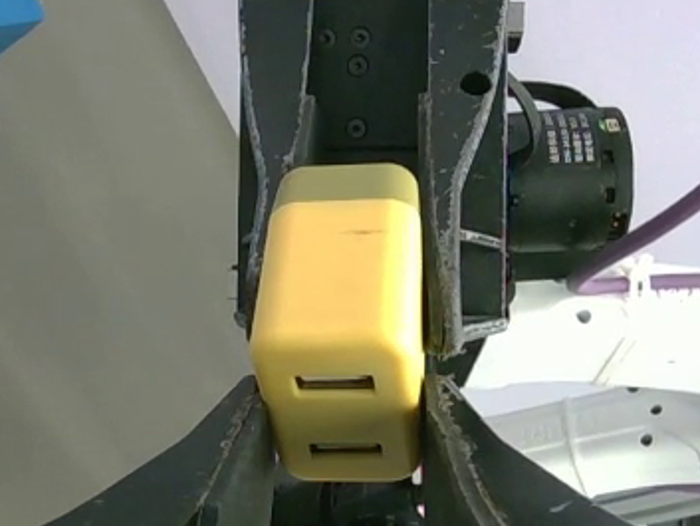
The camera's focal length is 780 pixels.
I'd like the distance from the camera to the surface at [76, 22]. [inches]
It's about 24.7 inches away.

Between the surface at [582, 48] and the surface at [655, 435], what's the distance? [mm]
Around 407 millimetres.

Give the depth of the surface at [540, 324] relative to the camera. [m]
Maybe 0.350 metres.

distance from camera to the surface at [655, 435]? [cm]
About 44.2 centimetres.

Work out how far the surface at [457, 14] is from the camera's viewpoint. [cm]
Roughly 20.5 centimetres from the viewpoint.

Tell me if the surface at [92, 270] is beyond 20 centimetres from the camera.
Yes.

